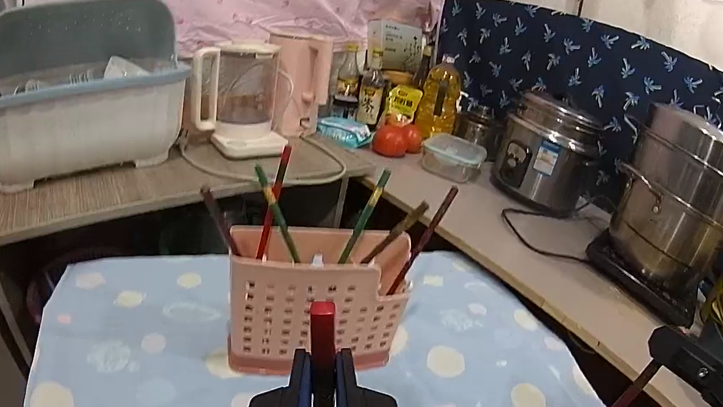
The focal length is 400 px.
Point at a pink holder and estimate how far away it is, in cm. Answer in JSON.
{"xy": [273, 293], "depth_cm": 36.0}
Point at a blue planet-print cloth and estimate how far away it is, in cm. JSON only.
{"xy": [132, 374], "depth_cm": 37.7}
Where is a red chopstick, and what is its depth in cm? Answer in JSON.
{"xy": [283, 163], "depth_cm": 37.2}
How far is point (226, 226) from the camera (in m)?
0.32
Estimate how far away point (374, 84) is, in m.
1.08
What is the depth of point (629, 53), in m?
0.71
